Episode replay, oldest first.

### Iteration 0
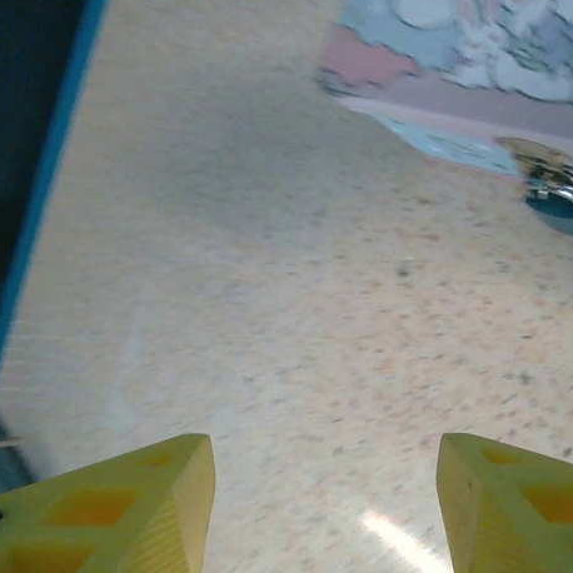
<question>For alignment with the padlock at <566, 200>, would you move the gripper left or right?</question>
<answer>right</answer>

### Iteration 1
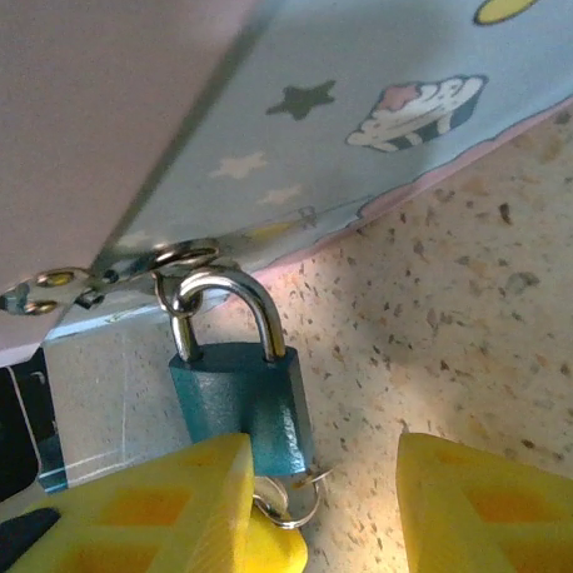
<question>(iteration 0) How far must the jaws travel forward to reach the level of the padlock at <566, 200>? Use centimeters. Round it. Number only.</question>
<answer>9</answer>
